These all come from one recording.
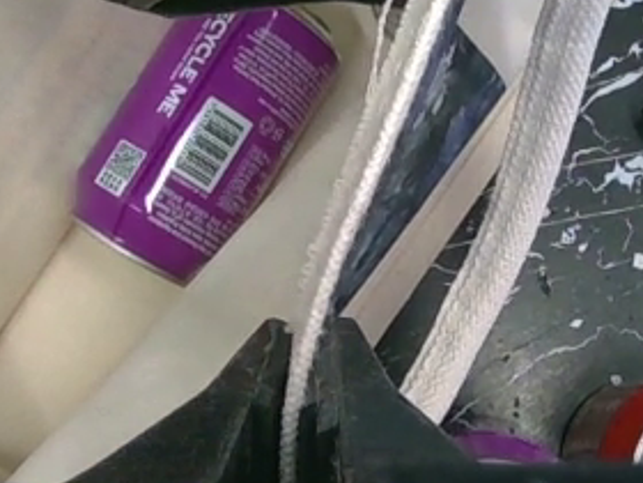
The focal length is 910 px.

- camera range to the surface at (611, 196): 14.4 in.
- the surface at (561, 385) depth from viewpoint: 14.1 in.
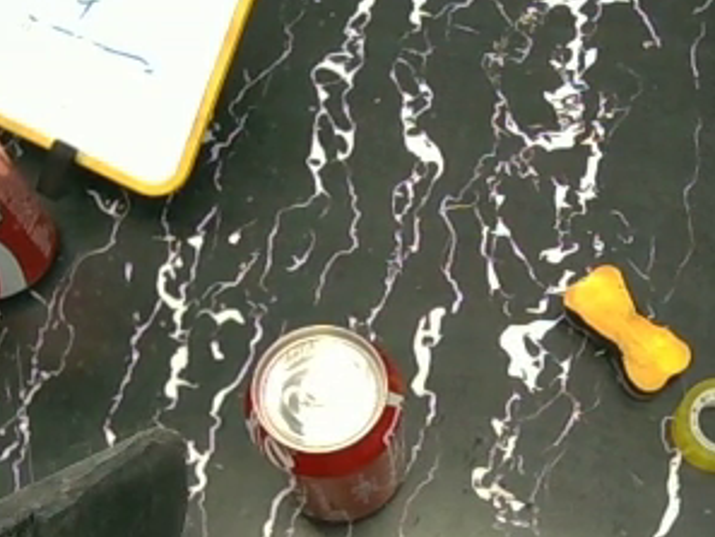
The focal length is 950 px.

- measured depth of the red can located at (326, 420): 14.8 in.
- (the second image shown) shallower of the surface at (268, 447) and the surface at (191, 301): The surface at (268, 447).
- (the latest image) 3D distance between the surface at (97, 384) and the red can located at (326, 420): 7.3 in.
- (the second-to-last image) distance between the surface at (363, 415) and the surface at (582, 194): 11.5 in.
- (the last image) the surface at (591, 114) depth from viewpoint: 22.8 in.
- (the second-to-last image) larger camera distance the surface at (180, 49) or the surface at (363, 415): The surface at (180, 49).
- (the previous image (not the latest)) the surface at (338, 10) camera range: 15.0 in.
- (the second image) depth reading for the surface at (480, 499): 18.7 in.
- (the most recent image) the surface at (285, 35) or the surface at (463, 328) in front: The surface at (463, 328).
